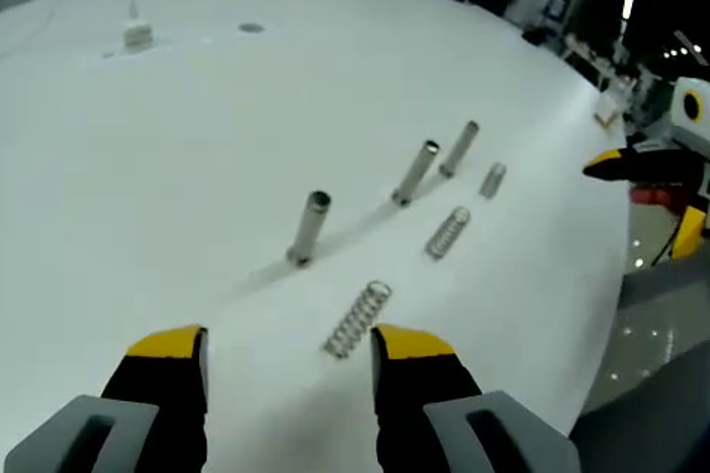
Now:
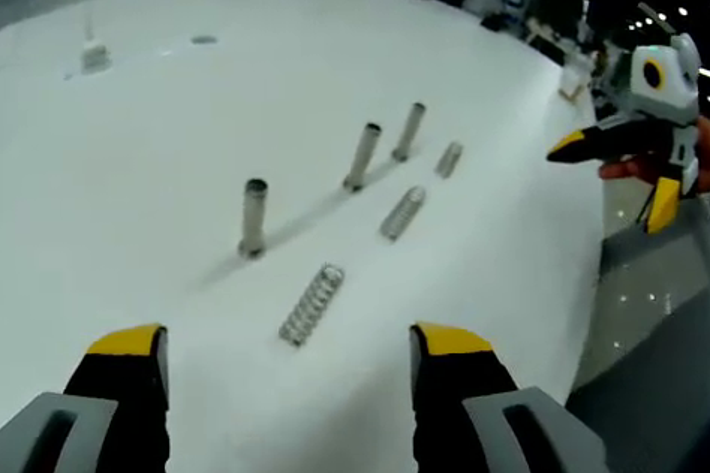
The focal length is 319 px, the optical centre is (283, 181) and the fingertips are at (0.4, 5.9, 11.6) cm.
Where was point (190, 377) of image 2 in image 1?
[231, 379]
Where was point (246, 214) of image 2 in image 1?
[303, 226]
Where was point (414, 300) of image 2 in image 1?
[452, 321]
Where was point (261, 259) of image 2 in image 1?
[309, 269]
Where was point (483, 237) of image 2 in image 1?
[518, 263]
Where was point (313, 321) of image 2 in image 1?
[358, 336]
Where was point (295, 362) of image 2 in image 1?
[338, 375]
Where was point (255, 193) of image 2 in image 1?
[316, 207]
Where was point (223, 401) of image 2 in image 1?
[264, 408]
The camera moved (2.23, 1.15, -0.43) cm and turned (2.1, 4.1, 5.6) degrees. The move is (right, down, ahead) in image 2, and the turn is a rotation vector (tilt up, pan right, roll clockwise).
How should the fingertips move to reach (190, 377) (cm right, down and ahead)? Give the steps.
Match in image 1: (231, 379)
Lens distortion: too large to triangulate
Estimated depth ≈ 13.7 cm
Right of the camera ≈ -4.8 cm
Down from the camera ≈ 10.2 cm
Offset = (right, down, depth) - fingertips = (-4.8, 10.2, 13.7) - (0.4, 5.9, 11.6) = (-5.2, 4.3, 2.1) cm
If I closed now, would that point be between the fingertips? no
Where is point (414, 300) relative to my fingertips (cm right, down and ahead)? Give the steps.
Match in image 1: (452, 321)
Lens distortion: too large to triangulate
Estimated depth ≈ 18.3 cm
Right of the camera ≈ 8.4 cm
Down from the camera ≈ 7.7 cm
Offset = (right, down, depth) - fingertips = (8.4, 7.7, 18.3) - (0.4, 5.9, 11.6) = (8.0, 1.8, 6.7) cm
If I closed now, would that point be between the fingertips? no
